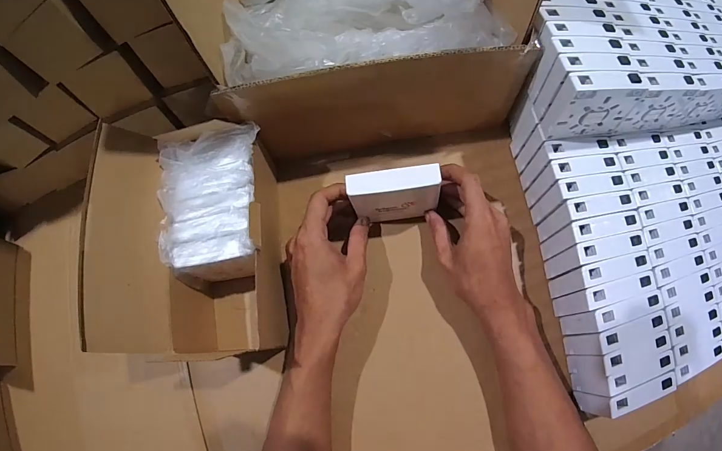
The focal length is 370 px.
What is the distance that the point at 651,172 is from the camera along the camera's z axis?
12.23 inches

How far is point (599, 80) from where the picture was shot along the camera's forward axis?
0.819 ft

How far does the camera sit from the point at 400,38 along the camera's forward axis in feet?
1.01

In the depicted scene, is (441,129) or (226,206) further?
(441,129)

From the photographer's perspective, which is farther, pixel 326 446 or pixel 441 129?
pixel 441 129

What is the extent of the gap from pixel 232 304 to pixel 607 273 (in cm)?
38.0

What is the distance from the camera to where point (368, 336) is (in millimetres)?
371

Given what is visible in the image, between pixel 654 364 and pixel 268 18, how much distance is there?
0.46m

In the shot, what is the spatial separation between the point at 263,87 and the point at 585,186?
1.023 ft

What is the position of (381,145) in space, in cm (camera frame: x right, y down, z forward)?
(2.2, -9.1, 41.8)

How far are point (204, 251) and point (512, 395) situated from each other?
30.8cm

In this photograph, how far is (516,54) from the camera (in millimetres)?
291

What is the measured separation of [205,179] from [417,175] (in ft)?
0.64

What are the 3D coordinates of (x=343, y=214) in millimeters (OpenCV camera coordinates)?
(-19, -12, 396)

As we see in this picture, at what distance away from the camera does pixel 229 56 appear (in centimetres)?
28.9

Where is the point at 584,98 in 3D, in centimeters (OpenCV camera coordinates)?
(18.6, -10.9, 26.2)

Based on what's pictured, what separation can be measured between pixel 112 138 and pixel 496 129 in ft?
1.37

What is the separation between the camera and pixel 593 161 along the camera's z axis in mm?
319

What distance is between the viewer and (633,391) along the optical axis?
0.25 meters

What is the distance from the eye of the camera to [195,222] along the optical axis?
0.32 metres
